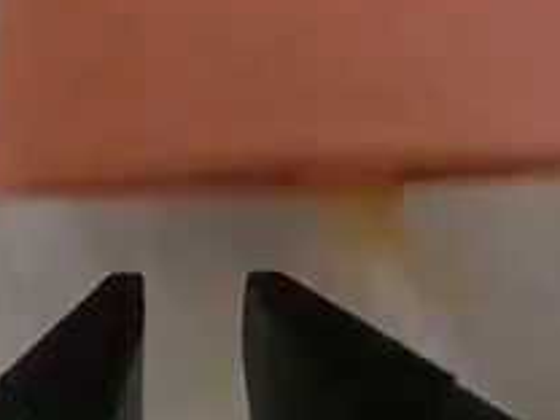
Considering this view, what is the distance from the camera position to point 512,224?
16.4 cm

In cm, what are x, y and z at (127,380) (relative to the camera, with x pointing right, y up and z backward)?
(-1.3, -1.4, -7.4)

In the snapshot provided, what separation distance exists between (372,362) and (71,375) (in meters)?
0.03

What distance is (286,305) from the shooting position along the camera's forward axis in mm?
96

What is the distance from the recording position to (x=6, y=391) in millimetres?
70

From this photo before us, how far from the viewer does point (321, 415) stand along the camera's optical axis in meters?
0.08

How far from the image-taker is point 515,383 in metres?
0.17

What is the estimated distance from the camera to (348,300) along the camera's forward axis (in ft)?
0.52

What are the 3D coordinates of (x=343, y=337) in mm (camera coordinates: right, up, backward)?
(6, -12, -88)

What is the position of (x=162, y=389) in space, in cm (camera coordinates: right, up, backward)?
(-2.1, -3.1, -15.3)

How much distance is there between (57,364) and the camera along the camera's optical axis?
76 mm

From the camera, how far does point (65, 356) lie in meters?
0.08

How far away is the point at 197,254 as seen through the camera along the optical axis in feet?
0.50
